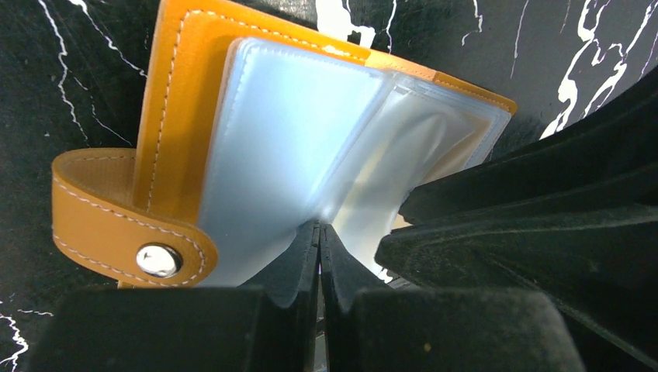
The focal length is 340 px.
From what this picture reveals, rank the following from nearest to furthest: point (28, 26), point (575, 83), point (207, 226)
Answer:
point (28, 26)
point (207, 226)
point (575, 83)

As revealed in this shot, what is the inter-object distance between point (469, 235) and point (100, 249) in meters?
0.098

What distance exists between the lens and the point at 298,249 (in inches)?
4.17

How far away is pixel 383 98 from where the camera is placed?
0.118m

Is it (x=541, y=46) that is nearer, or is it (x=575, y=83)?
(x=541, y=46)

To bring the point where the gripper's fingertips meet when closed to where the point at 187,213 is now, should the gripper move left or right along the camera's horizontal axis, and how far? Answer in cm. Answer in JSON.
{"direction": "left", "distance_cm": 3.6}

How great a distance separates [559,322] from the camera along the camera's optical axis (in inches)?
1.26

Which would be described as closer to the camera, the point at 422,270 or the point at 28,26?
the point at 28,26

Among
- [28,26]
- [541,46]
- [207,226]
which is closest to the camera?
[28,26]

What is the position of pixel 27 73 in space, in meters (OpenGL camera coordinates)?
(-0.066, 0.026, -0.074)

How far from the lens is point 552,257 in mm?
91

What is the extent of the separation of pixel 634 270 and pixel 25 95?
0.150 m

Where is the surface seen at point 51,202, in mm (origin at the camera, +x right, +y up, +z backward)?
(-76, -4, -92)

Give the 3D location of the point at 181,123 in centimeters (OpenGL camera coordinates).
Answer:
(-3.4, 1.6, -8.0)

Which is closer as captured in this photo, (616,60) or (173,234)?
(173,234)

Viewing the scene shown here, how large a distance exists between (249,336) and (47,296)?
11.6 centimetres

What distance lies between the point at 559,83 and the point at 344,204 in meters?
0.138

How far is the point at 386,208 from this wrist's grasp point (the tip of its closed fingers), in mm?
33

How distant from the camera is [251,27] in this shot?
76 mm

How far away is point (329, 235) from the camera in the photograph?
12.4cm

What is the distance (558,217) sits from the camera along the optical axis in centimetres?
8.6

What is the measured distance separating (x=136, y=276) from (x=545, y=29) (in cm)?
18.2

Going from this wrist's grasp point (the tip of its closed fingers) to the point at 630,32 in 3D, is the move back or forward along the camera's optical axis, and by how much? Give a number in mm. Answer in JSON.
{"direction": "forward", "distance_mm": 32}

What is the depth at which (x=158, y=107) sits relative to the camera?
75mm

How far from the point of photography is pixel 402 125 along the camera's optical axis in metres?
0.129

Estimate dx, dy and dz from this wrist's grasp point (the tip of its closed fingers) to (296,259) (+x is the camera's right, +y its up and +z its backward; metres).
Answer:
(-0.005, -0.003, 0.051)

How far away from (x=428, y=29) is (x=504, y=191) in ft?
0.221
